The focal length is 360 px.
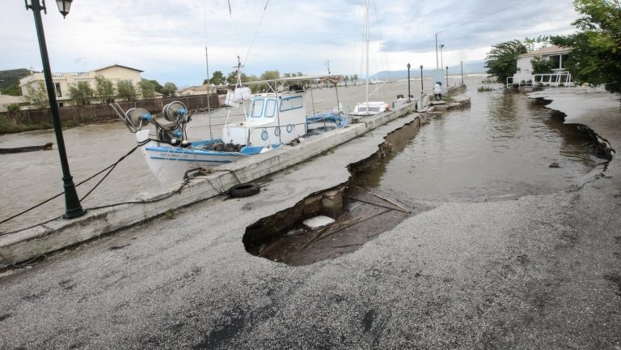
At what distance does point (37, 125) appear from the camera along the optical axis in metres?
47.1

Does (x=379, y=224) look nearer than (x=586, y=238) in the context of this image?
No

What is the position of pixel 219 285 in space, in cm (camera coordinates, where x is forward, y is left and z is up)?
(402, 103, -125)

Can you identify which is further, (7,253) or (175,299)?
(7,253)

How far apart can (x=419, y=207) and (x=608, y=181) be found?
348 cm

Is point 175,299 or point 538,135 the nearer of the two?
point 175,299

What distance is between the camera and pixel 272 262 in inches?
178

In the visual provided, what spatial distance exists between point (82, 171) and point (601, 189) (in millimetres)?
22355

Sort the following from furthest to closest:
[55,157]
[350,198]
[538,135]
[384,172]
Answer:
[55,157]
[538,135]
[384,172]
[350,198]

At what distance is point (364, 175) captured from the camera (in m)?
9.98

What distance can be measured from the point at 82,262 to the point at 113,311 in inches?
60.3

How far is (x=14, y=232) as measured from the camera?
501cm

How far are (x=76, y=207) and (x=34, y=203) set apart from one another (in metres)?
10.7

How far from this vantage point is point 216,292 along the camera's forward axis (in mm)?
3893

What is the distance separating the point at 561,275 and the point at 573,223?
168cm

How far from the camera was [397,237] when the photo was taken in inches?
198

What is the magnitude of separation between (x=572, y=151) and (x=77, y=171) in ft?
75.6

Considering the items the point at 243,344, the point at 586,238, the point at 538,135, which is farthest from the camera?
the point at 538,135

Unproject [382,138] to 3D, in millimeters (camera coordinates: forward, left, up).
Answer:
(13570, -2766, 1406)

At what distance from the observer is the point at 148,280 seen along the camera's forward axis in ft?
13.8

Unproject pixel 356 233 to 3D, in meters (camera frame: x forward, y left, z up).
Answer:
(5.97, -0.77, -0.99)

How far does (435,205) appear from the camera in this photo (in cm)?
691

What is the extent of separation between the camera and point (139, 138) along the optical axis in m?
8.31
